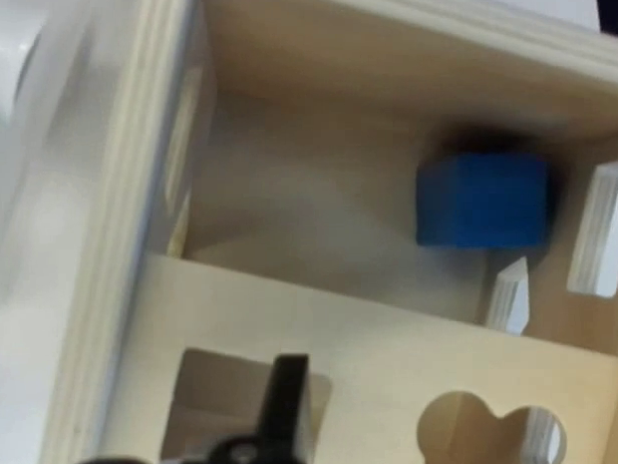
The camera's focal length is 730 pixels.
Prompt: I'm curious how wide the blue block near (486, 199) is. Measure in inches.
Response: 1.2 inches.

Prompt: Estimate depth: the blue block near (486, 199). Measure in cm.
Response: 24.2 centimetres.

